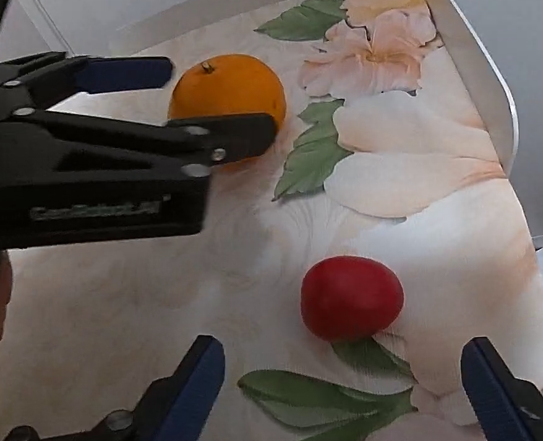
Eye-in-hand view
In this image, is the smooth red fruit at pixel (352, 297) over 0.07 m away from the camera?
yes

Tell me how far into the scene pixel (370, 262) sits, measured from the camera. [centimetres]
The depth is 12 cm.

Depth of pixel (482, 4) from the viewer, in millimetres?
Looks like 311 mm.

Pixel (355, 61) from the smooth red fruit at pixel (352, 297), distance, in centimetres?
Best guess: 16 cm.

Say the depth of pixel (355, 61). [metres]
Estimated at 0.21 m.

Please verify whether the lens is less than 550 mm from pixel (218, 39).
yes

